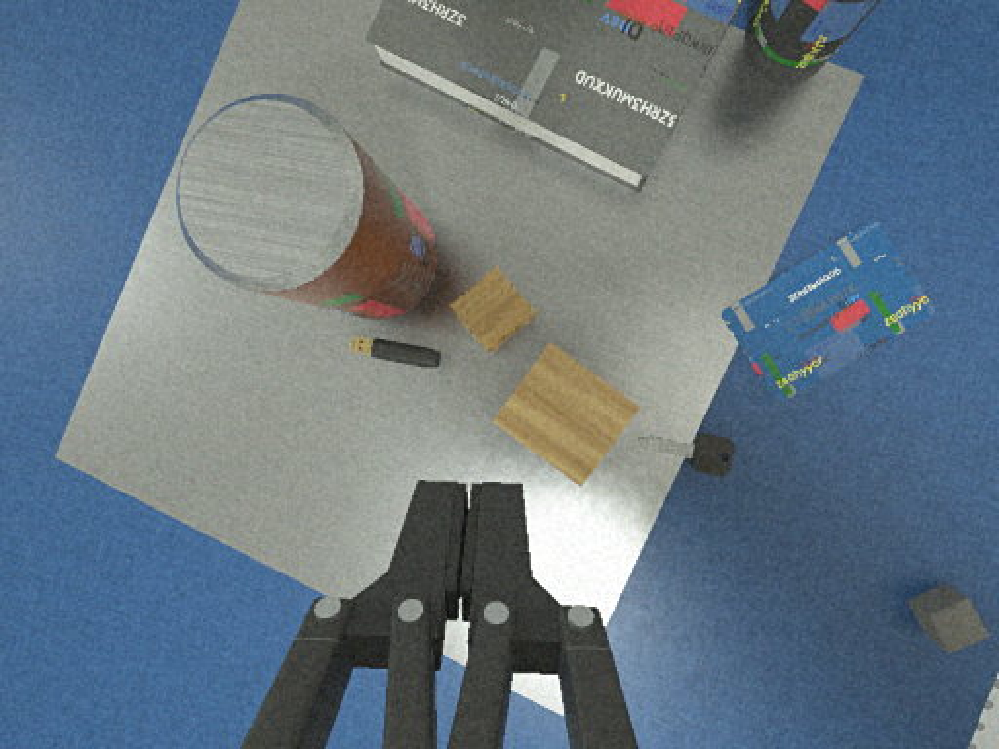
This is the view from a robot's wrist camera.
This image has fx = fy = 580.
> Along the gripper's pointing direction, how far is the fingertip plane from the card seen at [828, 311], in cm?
16.2 centimetres.
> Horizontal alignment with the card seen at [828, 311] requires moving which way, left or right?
Right.
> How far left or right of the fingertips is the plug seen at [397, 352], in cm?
Left by 5.0 centimetres.
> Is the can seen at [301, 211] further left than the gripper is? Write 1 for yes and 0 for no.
1
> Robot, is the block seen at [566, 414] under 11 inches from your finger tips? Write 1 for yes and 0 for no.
1
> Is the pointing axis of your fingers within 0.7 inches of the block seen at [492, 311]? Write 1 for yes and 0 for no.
0
